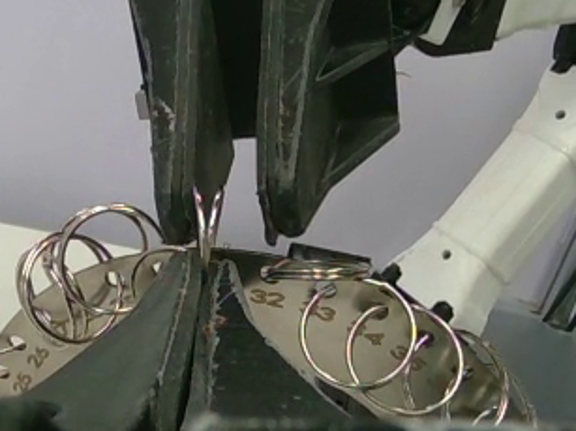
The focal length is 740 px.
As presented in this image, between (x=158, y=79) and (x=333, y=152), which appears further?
(x=333, y=152)

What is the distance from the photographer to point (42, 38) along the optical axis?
0.72 m

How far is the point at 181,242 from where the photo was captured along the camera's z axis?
0.506 ft

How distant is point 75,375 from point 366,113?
13.4 centimetres

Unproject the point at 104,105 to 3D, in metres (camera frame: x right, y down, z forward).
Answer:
(-0.193, -0.115, 0.757)

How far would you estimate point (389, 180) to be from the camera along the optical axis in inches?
31.93

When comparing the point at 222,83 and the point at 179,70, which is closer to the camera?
the point at 179,70

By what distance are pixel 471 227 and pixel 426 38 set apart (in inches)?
7.67

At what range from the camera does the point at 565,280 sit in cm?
82.1

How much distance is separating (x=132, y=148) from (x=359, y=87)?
2.010ft

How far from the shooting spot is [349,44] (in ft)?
0.64

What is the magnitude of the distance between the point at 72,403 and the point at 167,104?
3.85 inches

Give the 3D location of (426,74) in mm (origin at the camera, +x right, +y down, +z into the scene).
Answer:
(140, -145, 760)

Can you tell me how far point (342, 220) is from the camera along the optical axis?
830mm

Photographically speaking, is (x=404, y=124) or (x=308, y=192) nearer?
(x=308, y=192)

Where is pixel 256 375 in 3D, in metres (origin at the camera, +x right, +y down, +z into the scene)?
(-0.004, 0.019, 0.087)

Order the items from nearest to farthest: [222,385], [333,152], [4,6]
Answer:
[222,385] < [333,152] < [4,6]

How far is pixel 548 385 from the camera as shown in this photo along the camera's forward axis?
73.0cm

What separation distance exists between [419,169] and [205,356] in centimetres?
73.4

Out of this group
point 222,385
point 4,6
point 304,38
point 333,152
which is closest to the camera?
point 222,385

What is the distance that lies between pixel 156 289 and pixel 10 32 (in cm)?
67.9

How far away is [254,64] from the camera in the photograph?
198 mm

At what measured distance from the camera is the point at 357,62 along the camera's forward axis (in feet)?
0.63
